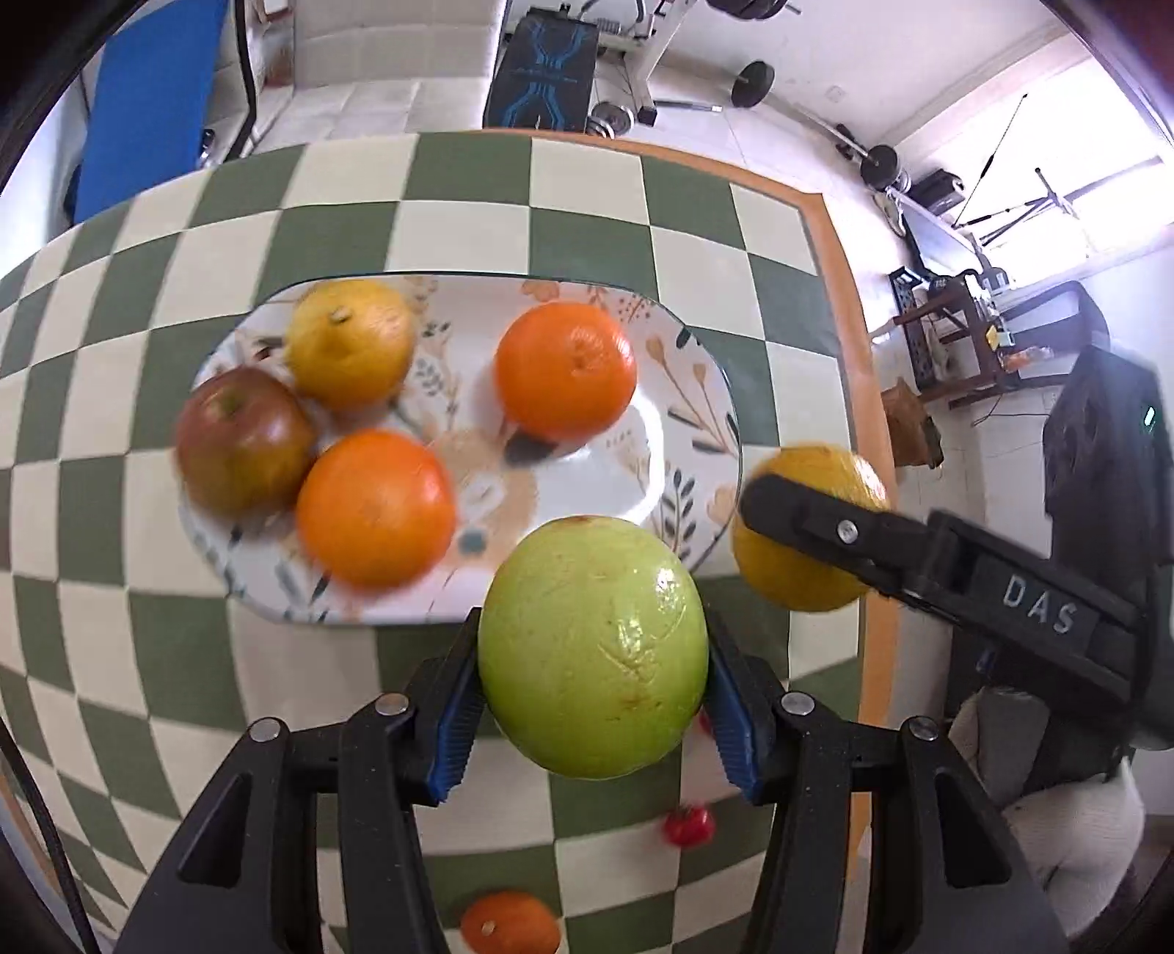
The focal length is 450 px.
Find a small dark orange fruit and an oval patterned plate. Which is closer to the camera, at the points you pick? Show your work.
Small dark orange fruit: pixel (564, 365), depth ~ 17.0 cm
Oval patterned plate: pixel (666, 472), depth ~ 22.9 cm
Depths: 17.0 < 22.9
Closer to the camera: small dark orange fruit
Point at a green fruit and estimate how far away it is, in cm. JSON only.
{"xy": [593, 643], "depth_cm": 7.5}
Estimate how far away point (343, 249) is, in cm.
19.5
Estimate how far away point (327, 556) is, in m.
0.140
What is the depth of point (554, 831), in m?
0.201
